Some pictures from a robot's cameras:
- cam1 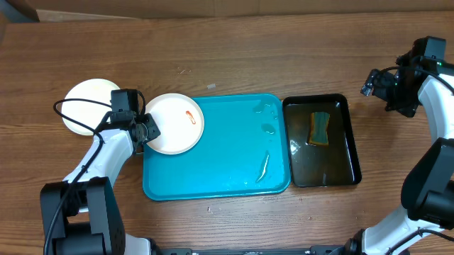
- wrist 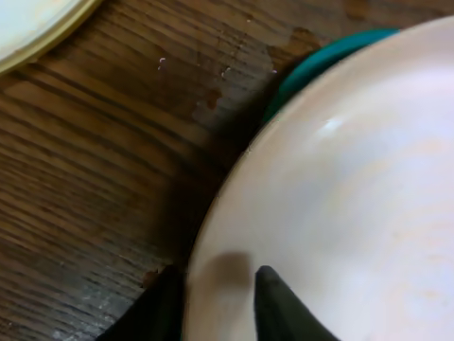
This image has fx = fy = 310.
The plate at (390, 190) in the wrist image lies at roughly 11 cm from the camera.
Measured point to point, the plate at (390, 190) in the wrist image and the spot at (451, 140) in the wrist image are 3 cm apart.
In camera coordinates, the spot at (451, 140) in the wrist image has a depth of 11 cm.
